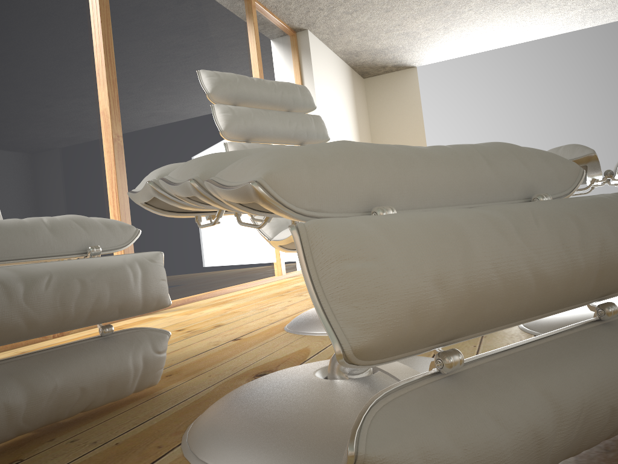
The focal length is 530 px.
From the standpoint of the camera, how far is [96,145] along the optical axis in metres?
2.69

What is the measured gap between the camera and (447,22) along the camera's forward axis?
18.8 feet

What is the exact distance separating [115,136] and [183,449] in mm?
2307

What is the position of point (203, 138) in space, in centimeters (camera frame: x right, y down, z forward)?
(-72, -53, 364)

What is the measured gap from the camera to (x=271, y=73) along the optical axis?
485 centimetres

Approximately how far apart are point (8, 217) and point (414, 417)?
2.18 m

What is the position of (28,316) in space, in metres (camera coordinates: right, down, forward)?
(-0.45, 0.16, 0.86)

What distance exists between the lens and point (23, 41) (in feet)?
7.74

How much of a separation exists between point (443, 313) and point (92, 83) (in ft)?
8.80

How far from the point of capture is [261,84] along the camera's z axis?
6.97ft

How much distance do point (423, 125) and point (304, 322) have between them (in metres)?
5.86

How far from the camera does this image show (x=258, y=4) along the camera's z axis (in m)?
4.73

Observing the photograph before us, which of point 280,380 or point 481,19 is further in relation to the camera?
point 481,19

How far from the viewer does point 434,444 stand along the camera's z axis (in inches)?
17.0

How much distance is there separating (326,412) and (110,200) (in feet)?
7.52

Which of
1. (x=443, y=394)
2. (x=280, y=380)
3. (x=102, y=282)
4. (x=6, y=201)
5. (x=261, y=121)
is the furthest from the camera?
(x=6, y=201)

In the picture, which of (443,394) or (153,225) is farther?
(153,225)

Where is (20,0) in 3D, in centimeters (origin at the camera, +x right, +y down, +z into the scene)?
(-128, -95, 237)

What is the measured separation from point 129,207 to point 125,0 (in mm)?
1210

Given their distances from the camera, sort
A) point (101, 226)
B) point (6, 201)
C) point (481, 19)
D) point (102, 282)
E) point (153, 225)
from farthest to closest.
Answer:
point (481, 19) → point (153, 225) → point (6, 201) → point (101, 226) → point (102, 282)

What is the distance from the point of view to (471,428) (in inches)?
18.0

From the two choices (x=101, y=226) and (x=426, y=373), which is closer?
(x=426, y=373)

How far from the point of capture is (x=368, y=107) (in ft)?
24.4
